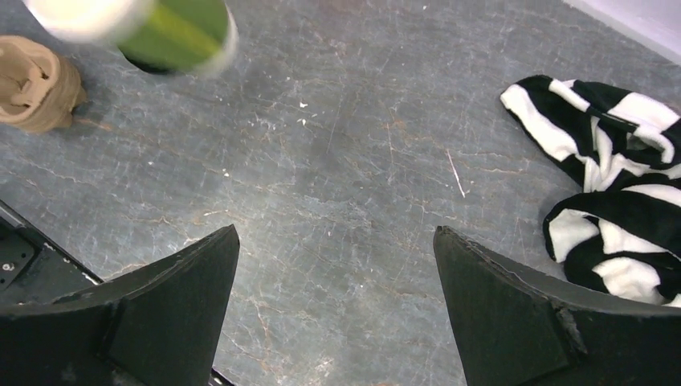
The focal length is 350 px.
| the lidless green cup separation from fingertips | 6.8 in |
